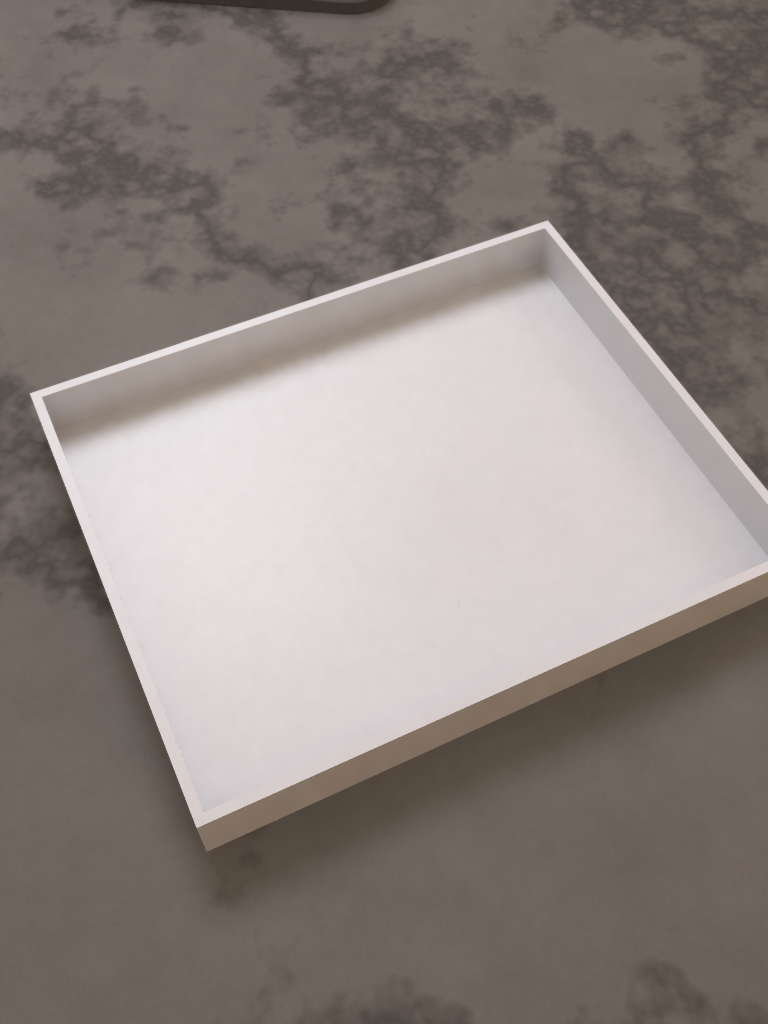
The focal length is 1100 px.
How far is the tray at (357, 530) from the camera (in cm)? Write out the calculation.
True size ~ 22.3 cm
Endpoints: (118, 622), (694, 401)
Apparent size = sqrt((694 - 118)**2 + (622 - 401)**2) = 617 px
Distance from the camera = focal length * true size / apparent size = 1100 * 22.3 / 617 = 39.8 cm
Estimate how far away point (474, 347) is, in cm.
45.2
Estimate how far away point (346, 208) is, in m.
0.50
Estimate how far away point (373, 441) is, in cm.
42.4
